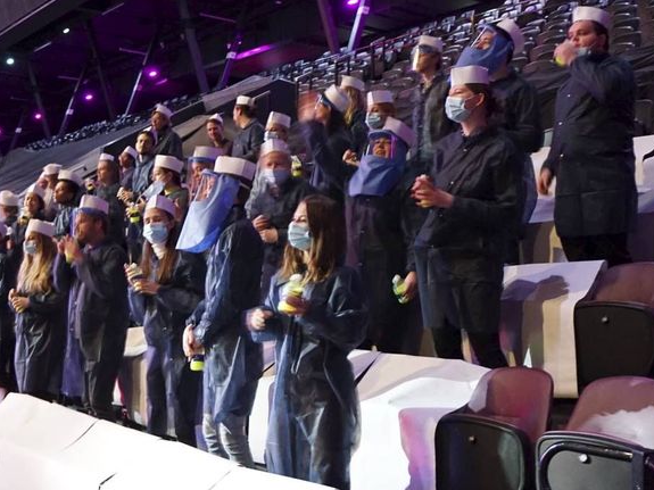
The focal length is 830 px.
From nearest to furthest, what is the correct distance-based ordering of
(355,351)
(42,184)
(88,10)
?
1. (355,351)
2. (42,184)
3. (88,10)

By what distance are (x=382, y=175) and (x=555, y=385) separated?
3.99ft

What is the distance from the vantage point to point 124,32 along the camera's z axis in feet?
77.6

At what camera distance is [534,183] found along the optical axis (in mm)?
3989

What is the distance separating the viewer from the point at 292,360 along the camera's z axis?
2.96 m

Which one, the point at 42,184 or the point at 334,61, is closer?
the point at 42,184

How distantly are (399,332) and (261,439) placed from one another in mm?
865

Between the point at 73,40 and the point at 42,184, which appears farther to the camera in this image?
the point at 73,40

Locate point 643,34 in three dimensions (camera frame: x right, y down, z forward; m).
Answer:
(2.88, -1.94, 8.00)

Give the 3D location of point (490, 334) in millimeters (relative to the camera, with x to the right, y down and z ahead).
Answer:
(652, 361, 3446)

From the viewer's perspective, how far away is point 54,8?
15.2 meters

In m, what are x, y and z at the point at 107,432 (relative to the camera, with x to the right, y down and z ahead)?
(-0.93, 0.80, 3.44)

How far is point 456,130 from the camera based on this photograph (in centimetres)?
418

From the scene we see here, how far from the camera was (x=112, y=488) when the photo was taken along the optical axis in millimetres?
3038

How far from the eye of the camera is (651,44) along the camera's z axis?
24.3ft

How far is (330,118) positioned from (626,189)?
5.49 feet

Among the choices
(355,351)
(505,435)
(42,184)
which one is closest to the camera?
(505,435)

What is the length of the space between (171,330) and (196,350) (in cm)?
67

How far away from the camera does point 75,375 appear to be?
480cm

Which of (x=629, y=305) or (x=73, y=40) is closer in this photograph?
(x=629, y=305)

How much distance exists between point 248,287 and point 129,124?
13906mm

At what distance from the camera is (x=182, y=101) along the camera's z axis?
54.9ft

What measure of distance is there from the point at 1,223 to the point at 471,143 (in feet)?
12.4
